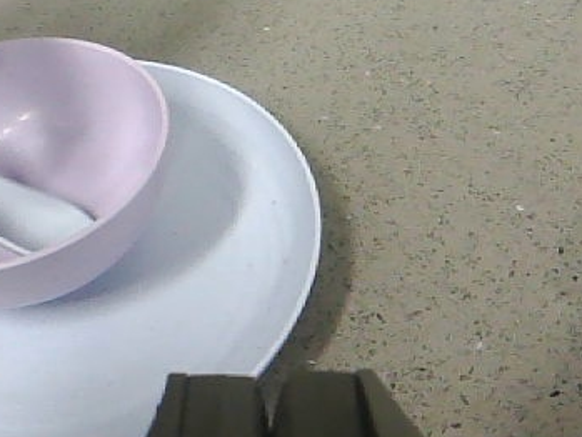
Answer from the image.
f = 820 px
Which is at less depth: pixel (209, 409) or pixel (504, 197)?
pixel (209, 409)
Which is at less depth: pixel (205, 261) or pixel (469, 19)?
pixel (205, 261)
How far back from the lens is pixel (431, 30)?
approx. 0.47 metres
